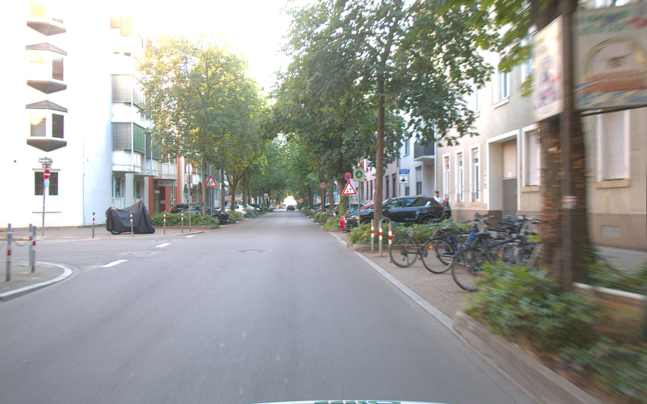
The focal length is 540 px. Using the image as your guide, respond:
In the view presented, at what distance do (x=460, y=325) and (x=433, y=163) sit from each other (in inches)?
1113

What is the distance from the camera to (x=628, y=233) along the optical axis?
548 inches

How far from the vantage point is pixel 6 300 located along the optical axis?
28.8 feet

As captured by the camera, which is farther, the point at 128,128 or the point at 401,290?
the point at 128,128

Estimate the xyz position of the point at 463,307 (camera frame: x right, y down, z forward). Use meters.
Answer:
(1.71, 1.32, 6.88)

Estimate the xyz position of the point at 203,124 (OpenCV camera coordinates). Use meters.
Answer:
(-7.81, -4.43, 33.98)

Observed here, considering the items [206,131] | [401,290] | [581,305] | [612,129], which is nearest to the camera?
[581,305]

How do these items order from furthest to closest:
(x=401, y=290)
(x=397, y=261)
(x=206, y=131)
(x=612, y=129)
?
(x=206, y=131) > (x=612, y=129) > (x=397, y=261) > (x=401, y=290)

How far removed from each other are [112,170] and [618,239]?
1141 inches

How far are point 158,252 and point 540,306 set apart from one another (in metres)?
13.6

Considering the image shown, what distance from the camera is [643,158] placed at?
13372 millimetres

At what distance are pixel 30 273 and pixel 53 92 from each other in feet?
64.1

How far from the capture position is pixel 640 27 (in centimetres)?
477

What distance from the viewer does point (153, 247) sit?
18194mm

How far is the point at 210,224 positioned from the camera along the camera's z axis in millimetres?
33564

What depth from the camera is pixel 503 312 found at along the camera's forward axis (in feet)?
18.2

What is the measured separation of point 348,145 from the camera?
28486mm

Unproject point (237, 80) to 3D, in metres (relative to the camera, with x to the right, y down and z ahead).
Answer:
(-5.74, -7.07, 34.22)

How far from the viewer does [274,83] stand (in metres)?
17.8

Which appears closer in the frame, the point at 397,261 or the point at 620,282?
the point at 620,282

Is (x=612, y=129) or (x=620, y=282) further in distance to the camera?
(x=612, y=129)

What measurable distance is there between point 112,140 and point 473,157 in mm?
21949

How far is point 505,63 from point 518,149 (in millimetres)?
14519
